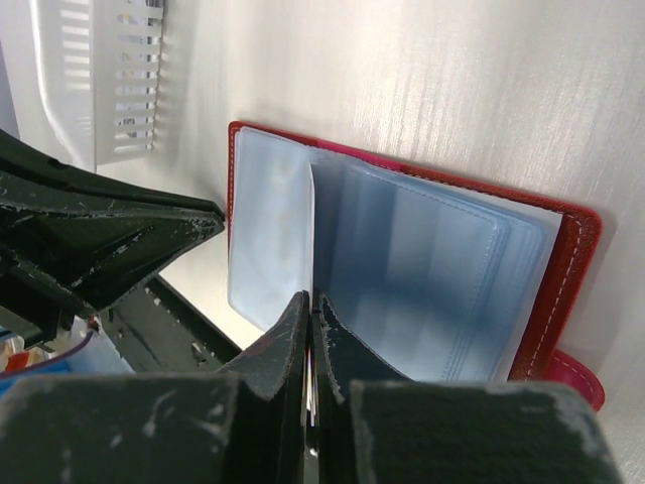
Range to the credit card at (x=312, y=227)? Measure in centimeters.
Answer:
Somewhere near 15.6 centimeters.
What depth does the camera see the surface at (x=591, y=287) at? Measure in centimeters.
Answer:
It's about 10.2 centimeters away.
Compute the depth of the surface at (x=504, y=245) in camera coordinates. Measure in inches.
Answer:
Around 4.3 inches.
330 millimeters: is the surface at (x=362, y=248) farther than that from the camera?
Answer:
no
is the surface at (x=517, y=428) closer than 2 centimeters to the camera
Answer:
no
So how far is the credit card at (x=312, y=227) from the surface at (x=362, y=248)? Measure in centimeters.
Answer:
About 2.2 centimeters apart.
